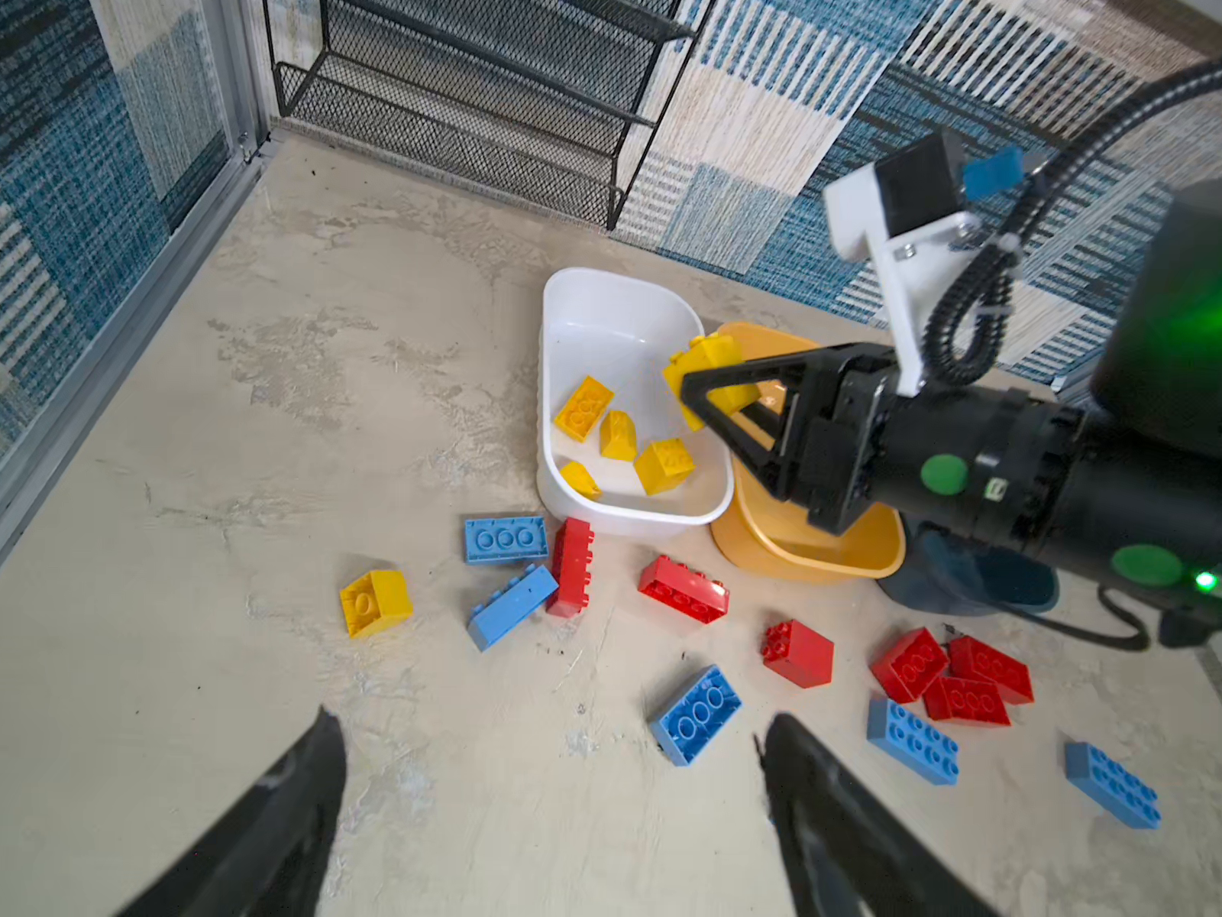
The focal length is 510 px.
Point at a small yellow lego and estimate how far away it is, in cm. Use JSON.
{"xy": [590, 399], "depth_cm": 47.8}
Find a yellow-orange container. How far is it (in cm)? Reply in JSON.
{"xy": [748, 542], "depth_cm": 42.2}
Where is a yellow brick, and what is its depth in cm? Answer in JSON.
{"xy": [615, 437], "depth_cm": 46.3}
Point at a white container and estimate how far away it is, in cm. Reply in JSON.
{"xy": [615, 322], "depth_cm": 54.6}
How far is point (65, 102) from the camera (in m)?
0.35
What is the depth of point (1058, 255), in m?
0.64
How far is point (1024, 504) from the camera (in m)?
0.19
